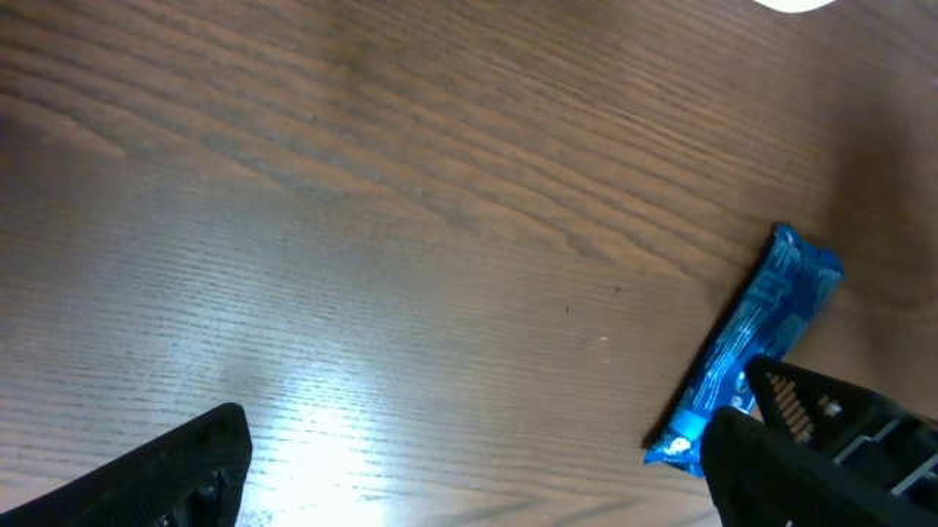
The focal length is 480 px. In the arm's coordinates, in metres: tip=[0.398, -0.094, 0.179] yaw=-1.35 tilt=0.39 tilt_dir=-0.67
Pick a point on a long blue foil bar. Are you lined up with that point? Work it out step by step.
Long blue foil bar: at (799, 273)
Spot straight below the gripper: (369, 256)
Gap right in the picture ≈ 0.299 m
Gap up in the picture ≈ -0.023 m
Picture right, in the arm's axes = (cos(yaw), sin(yaw)) = (cos(-1.35), sin(-1.35)) = (0.219, -0.976)
Picture up, in the arm's axes = (-sin(yaw), cos(yaw)) = (0.976, 0.219)
Move = gap right × picture right + gap up × picture up = 0.299 × (0.219, -0.976) + (-0.023) × (0.976, 0.219) = (0.043, -0.297) m
Target = tip + move = (0.398, -0.094) + (0.043, -0.297) = (0.441, -0.391) m
Length of the move = √(0.043² + (-0.297)²) = 0.300 m
Lined up (within 0.02 m)? 0.300 ≥ 0.02, so no
